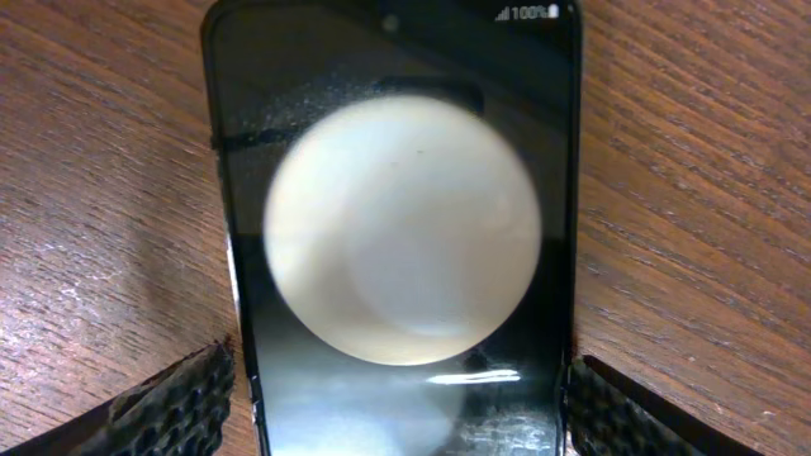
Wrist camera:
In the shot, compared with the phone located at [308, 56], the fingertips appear lower.
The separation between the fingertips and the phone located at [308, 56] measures 7 cm.
